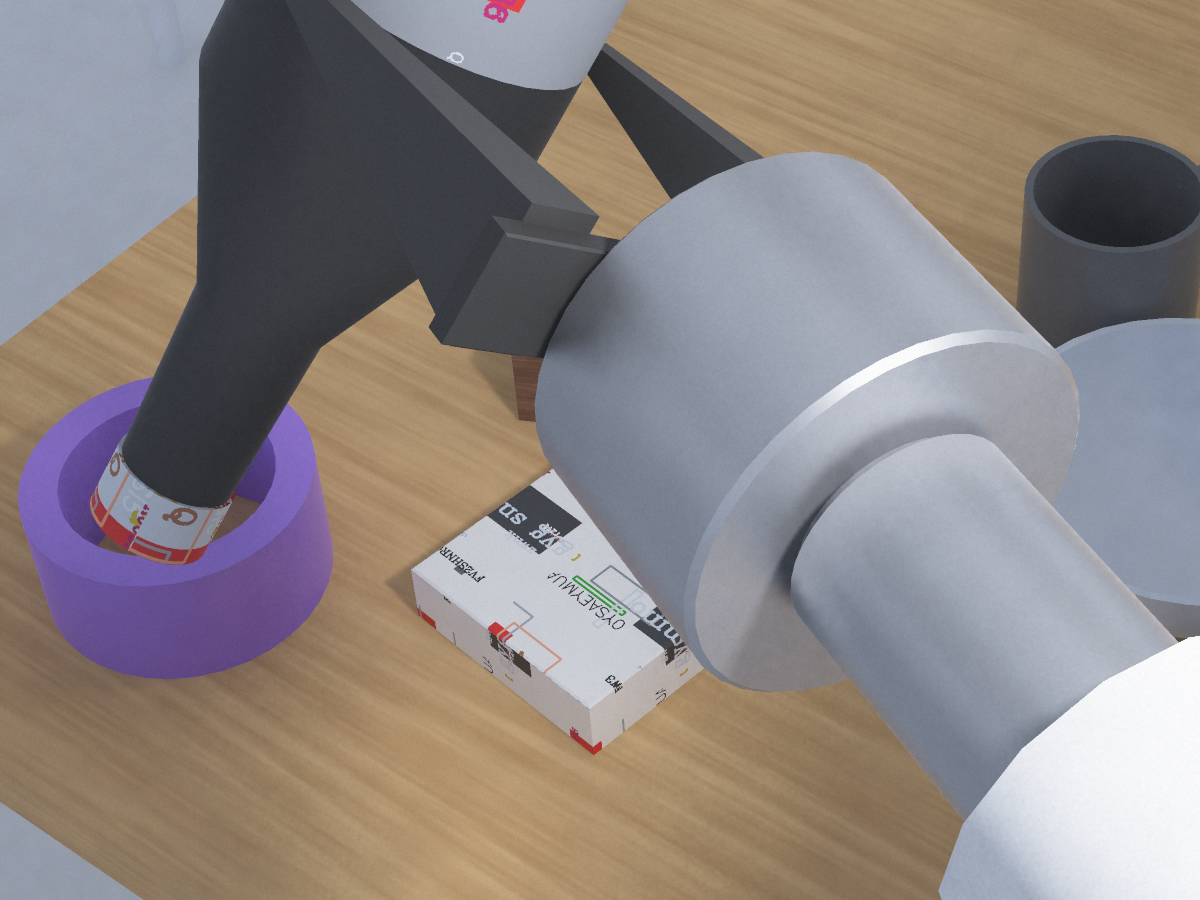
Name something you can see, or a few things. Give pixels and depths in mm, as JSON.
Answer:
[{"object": "box", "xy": [555, 615], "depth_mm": 874}]

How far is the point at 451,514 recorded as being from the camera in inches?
37.23

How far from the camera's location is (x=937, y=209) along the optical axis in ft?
3.44

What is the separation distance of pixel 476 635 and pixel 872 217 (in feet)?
1.49

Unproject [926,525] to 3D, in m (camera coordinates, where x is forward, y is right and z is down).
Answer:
(0.423, 0.053, 0.012)

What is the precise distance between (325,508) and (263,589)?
0.05m

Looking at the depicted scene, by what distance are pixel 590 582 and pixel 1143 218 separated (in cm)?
25.8

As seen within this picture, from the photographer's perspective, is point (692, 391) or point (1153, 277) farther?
point (1153, 277)

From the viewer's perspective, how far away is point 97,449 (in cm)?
92.5

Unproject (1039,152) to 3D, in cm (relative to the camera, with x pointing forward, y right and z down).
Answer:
(107.1, 18.1, -12.3)

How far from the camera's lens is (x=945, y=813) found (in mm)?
838

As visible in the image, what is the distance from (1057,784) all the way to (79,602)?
0.56 meters

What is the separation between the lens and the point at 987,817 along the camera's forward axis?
38.8 cm

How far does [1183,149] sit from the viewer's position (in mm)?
1067

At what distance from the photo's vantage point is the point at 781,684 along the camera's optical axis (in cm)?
46.7

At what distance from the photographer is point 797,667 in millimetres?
466

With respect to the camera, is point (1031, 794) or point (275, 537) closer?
point (1031, 794)
